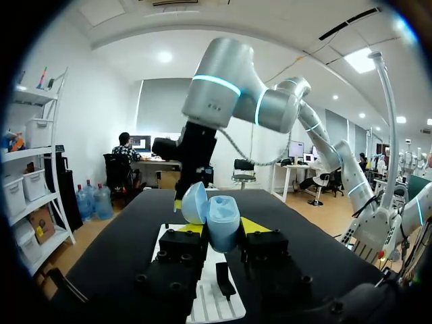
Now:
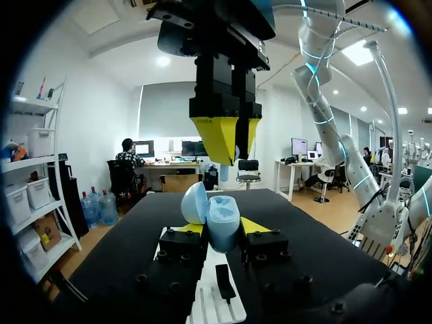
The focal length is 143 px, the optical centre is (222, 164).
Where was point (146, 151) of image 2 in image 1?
[143, 146]
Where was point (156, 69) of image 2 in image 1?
[157, 65]
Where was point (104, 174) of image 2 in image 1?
[100, 167]
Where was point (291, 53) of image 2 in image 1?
[294, 56]
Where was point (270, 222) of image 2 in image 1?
[268, 222]
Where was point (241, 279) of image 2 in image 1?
[240, 277]
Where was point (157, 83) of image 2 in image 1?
[157, 78]
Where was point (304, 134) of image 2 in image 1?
[300, 137]
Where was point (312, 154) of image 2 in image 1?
[308, 157]
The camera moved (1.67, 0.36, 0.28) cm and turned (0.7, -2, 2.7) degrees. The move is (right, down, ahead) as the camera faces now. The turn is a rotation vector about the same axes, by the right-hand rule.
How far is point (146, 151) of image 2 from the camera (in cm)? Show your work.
Same point in image 1: (143, 146)
Lens distortion: too large to triangulate
Estimated depth ≈ 252.8 cm
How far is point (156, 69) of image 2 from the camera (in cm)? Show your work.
Same point in image 1: (157, 65)
Lens distortion: too large to triangulate
Estimated depth ≈ 200.8 cm
